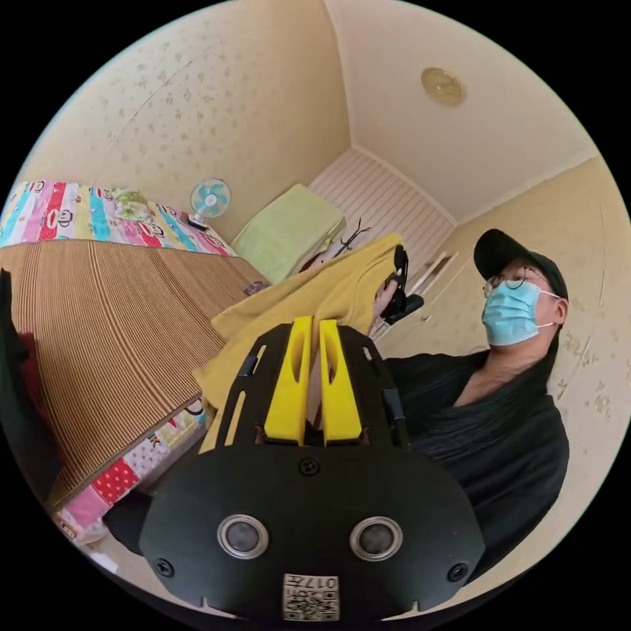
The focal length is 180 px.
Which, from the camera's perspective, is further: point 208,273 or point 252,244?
point 252,244

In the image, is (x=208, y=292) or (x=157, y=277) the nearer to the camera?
(x=157, y=277)

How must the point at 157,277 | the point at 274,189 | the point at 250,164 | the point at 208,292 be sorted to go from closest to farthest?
the point at 157,277 → the point at 208,292 → the point at 250,164 → the point at 274,189

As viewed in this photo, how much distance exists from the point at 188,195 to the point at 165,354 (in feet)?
6.133

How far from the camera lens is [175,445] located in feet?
1.137

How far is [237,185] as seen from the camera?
1.738 m

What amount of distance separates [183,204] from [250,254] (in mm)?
1305

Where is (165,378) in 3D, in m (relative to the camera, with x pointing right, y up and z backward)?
(-0.479, -0.173, -0.442)

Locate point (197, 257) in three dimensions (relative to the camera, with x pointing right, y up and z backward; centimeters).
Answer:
(-85.7, 45.2, -109.3)

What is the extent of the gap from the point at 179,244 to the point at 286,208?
6.582 feet

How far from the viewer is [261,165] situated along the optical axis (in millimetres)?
1723

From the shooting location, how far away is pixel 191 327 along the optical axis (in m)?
0.676

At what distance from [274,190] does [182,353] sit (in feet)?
8.743

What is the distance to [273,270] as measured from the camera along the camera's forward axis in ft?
8.784

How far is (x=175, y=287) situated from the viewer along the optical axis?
2.443 ft

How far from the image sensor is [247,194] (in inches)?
77.86

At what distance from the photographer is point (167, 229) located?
40.04 inches

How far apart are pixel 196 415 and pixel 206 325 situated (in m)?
0.433

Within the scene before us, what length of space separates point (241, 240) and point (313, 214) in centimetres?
118.6

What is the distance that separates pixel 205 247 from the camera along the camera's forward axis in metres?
1.285

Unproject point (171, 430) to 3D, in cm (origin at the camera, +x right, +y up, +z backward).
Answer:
(-40.7, -29.7, -35.8)

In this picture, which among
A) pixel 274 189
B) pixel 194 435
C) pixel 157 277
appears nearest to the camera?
pixel 194 435

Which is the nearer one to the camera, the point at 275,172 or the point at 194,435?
the point at 194,435
